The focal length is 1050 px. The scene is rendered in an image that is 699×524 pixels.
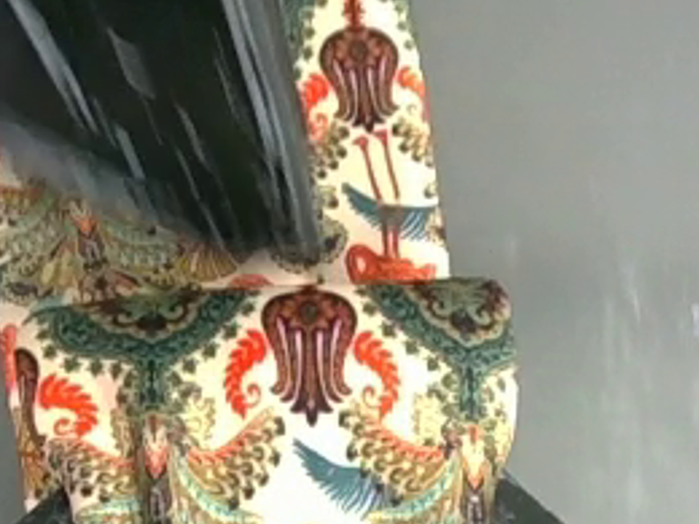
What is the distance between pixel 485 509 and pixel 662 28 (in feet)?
0.335

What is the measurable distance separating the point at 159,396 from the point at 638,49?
0.364 ft

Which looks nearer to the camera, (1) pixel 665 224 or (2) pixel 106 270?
(2) pixel 106 270

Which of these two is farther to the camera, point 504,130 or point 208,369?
point 504,130

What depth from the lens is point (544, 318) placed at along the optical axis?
0.168 metres

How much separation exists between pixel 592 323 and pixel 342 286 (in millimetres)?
64

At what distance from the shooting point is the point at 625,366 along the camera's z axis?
6.52 inches

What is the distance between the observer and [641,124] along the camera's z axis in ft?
0.582

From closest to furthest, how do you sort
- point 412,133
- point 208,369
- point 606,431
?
point 208,369 → point 412,133 → point 606,431

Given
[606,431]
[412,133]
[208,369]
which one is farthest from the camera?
[606,431]

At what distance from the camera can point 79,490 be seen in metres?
0.107

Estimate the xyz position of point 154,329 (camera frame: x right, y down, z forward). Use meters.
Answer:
(-0.021, 0.007, 0.113)

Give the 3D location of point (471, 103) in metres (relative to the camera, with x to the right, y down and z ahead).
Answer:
(0.020, -0.026, 0.178)

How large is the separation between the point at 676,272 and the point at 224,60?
91mm

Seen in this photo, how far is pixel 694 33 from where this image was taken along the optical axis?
18.2 centimetres

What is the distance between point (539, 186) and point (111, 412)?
90mm

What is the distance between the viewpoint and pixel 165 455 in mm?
107

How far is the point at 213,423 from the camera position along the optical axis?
10.8 centimetres

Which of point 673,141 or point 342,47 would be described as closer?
point 342,47

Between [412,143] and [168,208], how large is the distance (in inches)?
1.34

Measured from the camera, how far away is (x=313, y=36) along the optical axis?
0.140 meters

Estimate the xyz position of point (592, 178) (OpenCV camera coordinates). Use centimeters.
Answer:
(3.9, -1.3, 17.5)

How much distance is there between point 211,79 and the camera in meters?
0.112
